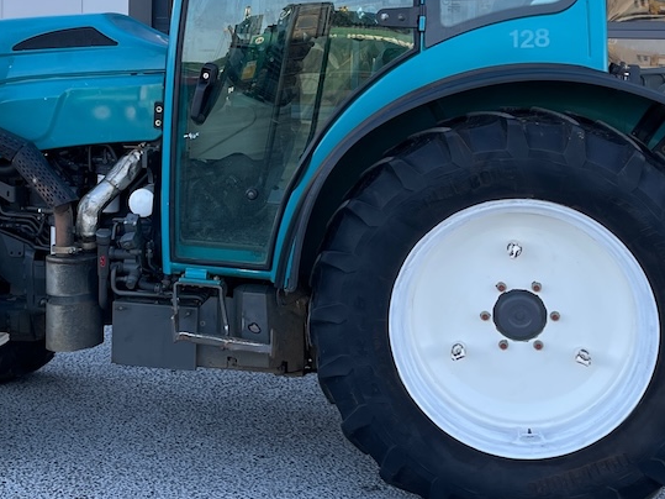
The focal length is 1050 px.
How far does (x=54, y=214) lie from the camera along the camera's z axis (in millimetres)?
3259

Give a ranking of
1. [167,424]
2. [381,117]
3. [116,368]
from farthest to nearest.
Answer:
[116,368], [167,424], [381,117]

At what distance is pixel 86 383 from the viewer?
4274mm

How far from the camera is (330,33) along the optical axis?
306 centimetres

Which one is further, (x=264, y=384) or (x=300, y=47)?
(x=264, y=384)

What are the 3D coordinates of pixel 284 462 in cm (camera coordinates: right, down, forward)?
(-16, 69, 353)

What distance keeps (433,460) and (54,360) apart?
7.06ft

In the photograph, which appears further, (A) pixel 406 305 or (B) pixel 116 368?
(B) pixel 116 368

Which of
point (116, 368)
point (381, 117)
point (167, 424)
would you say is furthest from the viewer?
point (116, 368)

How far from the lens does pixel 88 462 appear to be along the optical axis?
3.46 metres

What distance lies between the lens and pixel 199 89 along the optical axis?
3.12m

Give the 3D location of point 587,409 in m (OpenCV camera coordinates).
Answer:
(0.70, 0.43, 3.03)

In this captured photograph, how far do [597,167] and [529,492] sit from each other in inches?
35.2

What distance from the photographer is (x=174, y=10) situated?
312 centimetres

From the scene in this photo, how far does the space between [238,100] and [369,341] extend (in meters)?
0.82

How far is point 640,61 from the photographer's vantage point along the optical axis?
7212mm

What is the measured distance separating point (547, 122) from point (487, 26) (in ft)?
1.18

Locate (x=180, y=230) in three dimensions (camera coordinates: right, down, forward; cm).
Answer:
(-47, -6, 323)

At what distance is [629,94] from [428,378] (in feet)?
3.19

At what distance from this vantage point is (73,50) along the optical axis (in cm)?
343

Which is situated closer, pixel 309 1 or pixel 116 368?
pixel 309 1

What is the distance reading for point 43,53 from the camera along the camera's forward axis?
3416 millimetres

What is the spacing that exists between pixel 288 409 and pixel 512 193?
5.05 ft
